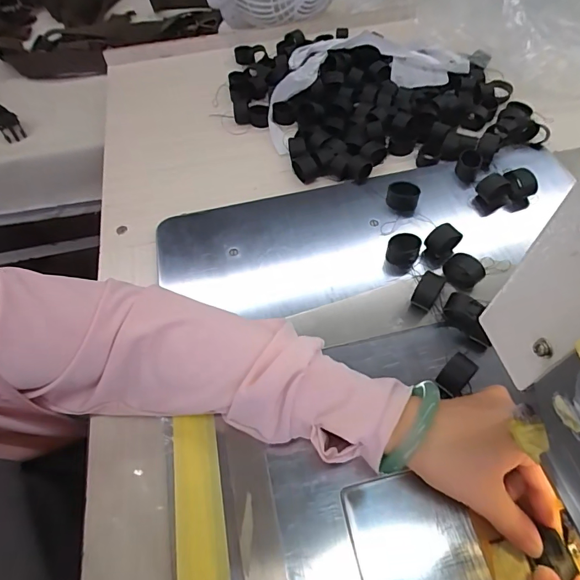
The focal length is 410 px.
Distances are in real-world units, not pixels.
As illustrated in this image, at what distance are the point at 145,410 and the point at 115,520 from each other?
7.5 centimetres

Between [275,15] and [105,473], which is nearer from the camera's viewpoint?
[105,473]

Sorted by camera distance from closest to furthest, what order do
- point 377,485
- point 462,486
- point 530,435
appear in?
point 530,435 < point 462,486 < point 377,485

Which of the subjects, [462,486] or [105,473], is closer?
[462,486]

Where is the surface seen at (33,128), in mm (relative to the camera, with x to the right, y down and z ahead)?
(-406, -256, 637)

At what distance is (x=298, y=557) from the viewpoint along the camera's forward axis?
10.71 inches

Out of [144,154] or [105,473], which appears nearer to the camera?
[105,473]

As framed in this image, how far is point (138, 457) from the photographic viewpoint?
0.31 meters

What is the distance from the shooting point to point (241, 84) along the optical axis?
556mm

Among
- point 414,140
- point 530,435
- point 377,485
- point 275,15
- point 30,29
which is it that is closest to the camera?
point 530,435

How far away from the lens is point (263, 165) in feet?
1.58

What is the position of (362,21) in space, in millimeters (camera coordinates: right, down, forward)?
(121, -447, 666)

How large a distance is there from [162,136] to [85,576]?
0.48m

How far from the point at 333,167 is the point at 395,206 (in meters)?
0.09

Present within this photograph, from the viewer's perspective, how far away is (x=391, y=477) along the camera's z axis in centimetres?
28.9

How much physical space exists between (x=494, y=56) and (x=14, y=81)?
798mm

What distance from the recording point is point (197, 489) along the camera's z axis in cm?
28.9

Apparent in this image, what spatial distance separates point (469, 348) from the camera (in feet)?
1.13

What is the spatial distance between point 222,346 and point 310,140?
12.00 inches

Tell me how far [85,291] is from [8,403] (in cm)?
8.8

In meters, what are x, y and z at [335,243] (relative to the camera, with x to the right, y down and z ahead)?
(0.046, -0.047, 0.412)

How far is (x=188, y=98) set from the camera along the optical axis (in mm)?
585

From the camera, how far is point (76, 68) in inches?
27.37
